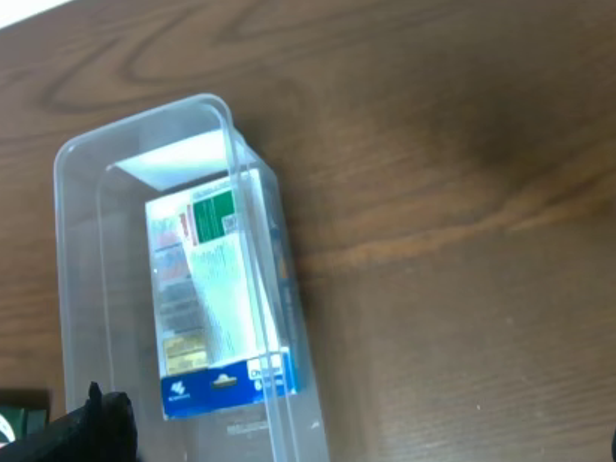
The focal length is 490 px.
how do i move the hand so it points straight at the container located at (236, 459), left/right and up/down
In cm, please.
Left 10.4 centimeters, down 21.7 centimeters
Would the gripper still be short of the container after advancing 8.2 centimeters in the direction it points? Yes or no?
Yes
